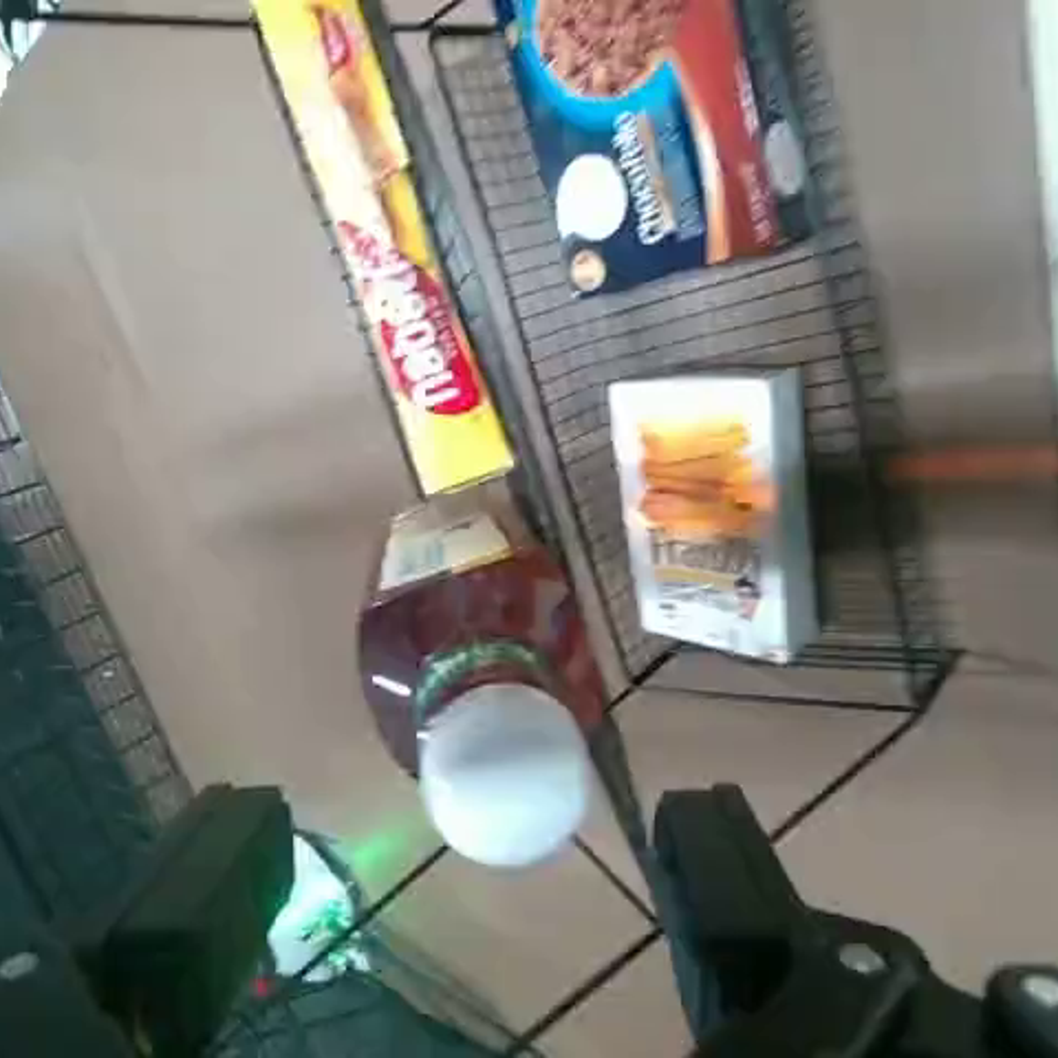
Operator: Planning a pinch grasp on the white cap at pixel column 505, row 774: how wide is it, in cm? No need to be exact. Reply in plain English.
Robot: To fit around the white cap at pixel column 505, row 774, the fingers should spread 4 cm.
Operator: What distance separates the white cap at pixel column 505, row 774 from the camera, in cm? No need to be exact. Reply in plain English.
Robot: The white cap at pixel column 505, row 774 lies at roughly 20 cm from the camera.
